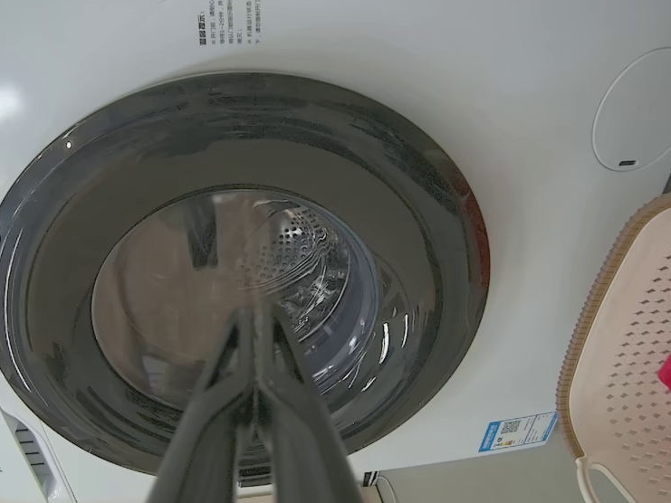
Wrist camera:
Prompt: The basket seen at x=632, y=352 is how far from the camera? (Unit: inches)
Response: About 19.3 inches.

Prompt: The spot at x=104, y=453 is how far from the camera? (Unit: inches)
Response: About 18.6 inches.

Prompt: The spot at x=425, y=391 is how far from the camera? (Unit: inches)
Response: About 21.2 inches.

Prompt: The spot at x=528, y=484 is how far from the camera? (Unit: inches)
Response: About 33.1 inches.

Prompt: The spot at x=63, y=397 is how far from the camera? (Unit: inches)
Response: About 16.6 inches.

Prompt: The spot at x=366, y=435 is how far from the camera? (Unit: inches)
Response: About 21.9 inches.

Prompt: What's the range from the camera to the spot at x=515, y=382? (Unit: inches)
Response: About 24.2 inches.

